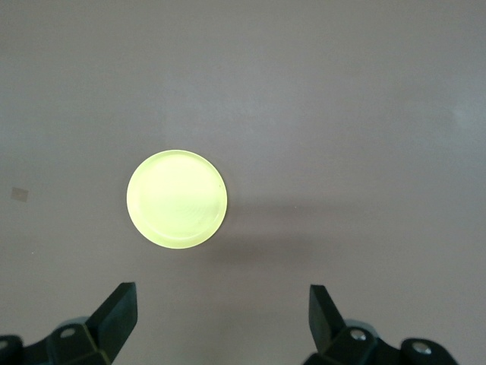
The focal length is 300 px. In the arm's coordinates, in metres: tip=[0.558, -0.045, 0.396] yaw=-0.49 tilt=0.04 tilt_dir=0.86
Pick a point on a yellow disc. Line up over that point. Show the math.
Yellow disc: pixel (176, 192)
Going straight down, the gripper lands at: (235, 198)
Error right in the image ≈ -0.112 m
Error up in the image ≈ 0.014 m
Image right, in the arm's axes = (cos(yaw), sin(yaw)) = (cos(-0.49), sin(-0.49)) = (0.882, -0.471)
Image up, in the arm's axes = (-sin(yaw), cos(yaw)) = (0.471, 0.882)
Move = error right · image right + error up · image up = -0.112 · (0.882, -0.471) + 0.014 · (0.471, 0.882) = (-0.092, 0.065) m
Goal = tip + move = (0.558, -0.045) + (-0.092, 0.065) = (0.466, 0.020) m
Length of the move = √((-0.092)² + 0.065²) = 0.113 m
Lined up before moving (within 0.02 m)? 0.113 ≥ 0.02, so no
